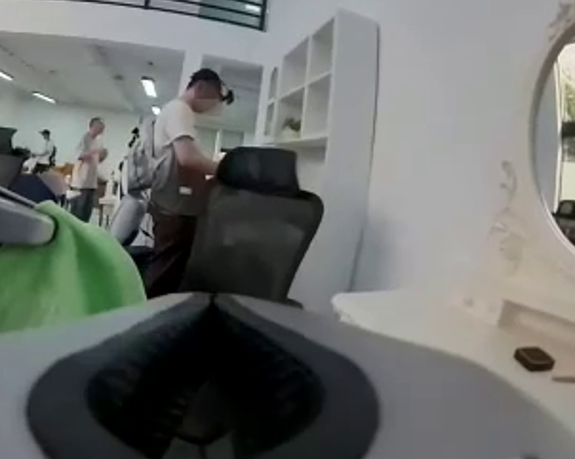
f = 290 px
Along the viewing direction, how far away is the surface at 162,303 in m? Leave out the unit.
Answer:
0.10
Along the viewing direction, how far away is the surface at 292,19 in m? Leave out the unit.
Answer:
2.34
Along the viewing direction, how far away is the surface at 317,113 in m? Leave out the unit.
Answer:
1.53
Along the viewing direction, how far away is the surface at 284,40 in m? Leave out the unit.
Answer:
2.52
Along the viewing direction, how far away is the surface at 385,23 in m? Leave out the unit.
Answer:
1.24
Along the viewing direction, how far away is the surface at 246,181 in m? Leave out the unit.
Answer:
1.14
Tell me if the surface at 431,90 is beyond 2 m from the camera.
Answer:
no
